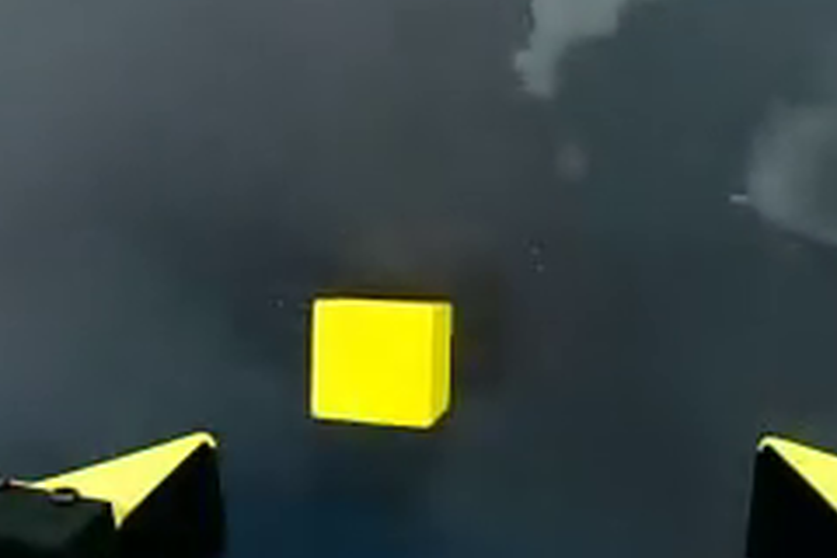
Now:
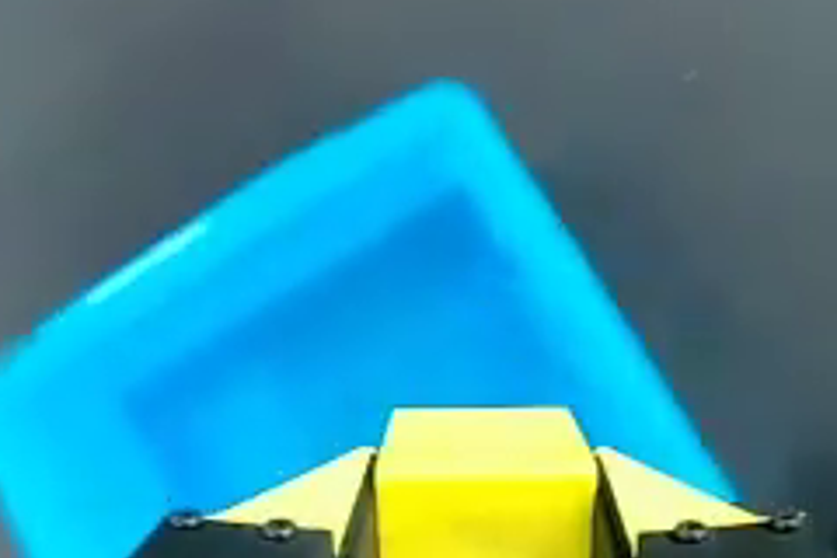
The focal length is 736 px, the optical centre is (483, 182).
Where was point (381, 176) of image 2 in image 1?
out of view
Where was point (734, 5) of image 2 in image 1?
[291, 203]
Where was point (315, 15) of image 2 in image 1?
out of view
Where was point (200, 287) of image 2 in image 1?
out of view
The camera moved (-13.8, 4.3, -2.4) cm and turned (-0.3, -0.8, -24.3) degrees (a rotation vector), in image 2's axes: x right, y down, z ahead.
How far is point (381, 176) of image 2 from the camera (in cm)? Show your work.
Same point in image 1: out of view, so can't triangulate
Estimated depth ≈ 17.7 cm
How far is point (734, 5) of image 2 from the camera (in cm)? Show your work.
Same point in image 1: (291, 203)
Lens distortion: too large to triangulate
Estimated depth ≈ 23.8 cm
